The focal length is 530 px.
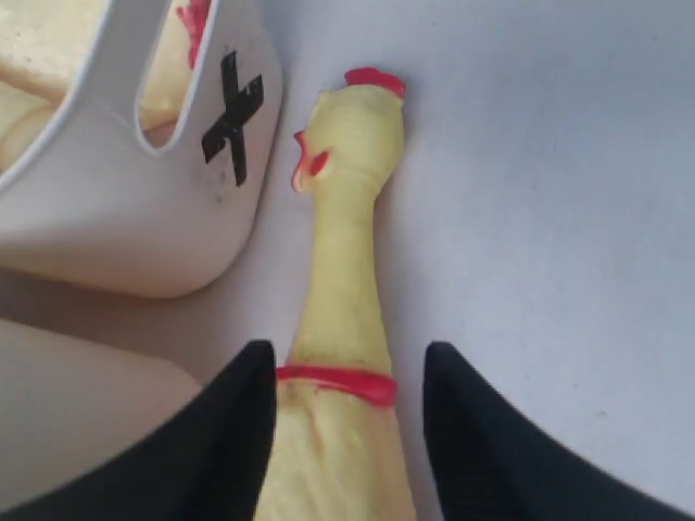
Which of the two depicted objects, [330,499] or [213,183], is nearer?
[330,499]

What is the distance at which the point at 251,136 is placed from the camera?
0.25 metres

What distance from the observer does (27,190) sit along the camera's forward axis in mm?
142

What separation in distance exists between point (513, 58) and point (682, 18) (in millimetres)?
80

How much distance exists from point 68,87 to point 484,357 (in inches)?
8.89

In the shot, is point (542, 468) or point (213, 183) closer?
point (542, 468)

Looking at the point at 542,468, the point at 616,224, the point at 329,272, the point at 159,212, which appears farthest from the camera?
the point at 616,224

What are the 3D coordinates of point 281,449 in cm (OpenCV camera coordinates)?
(-2.0, 6.5, 16.5)

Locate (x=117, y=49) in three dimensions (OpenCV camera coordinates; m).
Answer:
(-0.064, -0.053, 0.152)

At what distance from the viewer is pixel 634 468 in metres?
0.21

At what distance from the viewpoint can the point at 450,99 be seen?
0.28 meters

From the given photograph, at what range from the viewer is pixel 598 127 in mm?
254

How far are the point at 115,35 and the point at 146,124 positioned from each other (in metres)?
0.13

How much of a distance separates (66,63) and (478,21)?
8.05 inches

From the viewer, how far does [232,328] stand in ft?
0.86

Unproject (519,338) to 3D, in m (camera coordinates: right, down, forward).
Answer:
(0.076, 0.044, 0.234)

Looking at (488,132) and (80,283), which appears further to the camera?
(488,132)

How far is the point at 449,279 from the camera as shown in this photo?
24.8 cm

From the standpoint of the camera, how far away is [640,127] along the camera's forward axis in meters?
0.25

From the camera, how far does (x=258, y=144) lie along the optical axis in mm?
262

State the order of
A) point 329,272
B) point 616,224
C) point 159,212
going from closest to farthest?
point 159,212 → point 329,272 → point 616,224

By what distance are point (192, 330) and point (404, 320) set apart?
0.11 metres

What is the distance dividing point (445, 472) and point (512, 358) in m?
0.14
